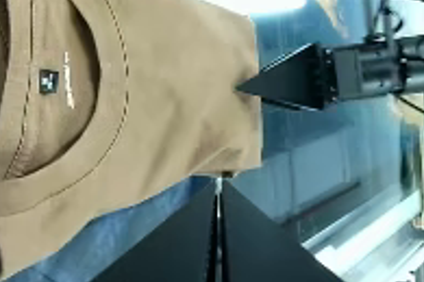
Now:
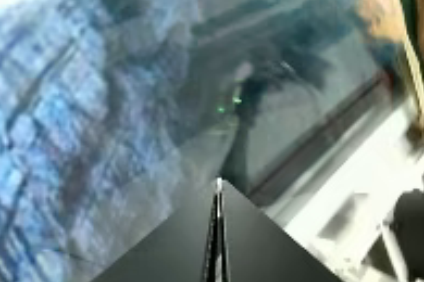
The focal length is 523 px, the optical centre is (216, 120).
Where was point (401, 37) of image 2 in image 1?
[418, 133]
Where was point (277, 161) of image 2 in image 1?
[293, 213]
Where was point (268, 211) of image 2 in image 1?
hidden
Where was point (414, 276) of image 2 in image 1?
out of view
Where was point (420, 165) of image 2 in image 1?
[415, 261]
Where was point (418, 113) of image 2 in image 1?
[420, 210]
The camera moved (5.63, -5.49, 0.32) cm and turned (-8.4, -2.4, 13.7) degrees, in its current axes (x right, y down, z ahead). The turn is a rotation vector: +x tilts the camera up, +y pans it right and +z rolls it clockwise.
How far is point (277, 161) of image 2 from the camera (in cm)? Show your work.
In image 1: (293, 213)
Lens distortion: small
With the camera's turn undone = (293, 213) rotated by (8.4, 2.4, -13.7) degrees = (325, 113)
Shift in x = 325 − 277 = 48 px
Pixels from centre = 325 − 216 = 109 px
Depth = (focal length × move right − pixels from centre × move ahead) / shift = (523 × 5.63 − 109 × 0.32) / 48 = (2944.49 − 34.88) / 48 = 2909.61 / 48 = 60.6 cm
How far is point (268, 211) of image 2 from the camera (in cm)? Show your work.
In image 1: hidden, so can't triangulate
Depth ≈ 58.9 cm
